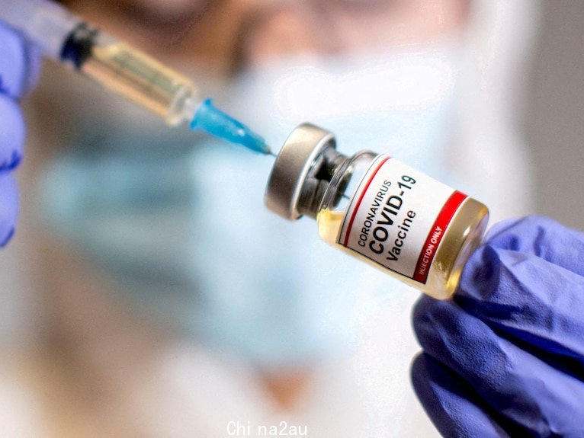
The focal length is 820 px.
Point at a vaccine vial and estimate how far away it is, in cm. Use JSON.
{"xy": [377, 210], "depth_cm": 17.9}
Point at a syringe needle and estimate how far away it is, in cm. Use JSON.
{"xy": [227, 128], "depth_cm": 20.9}
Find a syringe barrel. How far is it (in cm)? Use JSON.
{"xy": [140, 79], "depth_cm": 22.1}
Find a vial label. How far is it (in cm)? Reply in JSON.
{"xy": [399, 218], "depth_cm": 17.8}
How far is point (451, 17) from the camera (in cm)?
27.6
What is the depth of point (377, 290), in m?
0.277
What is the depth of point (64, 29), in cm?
22.9
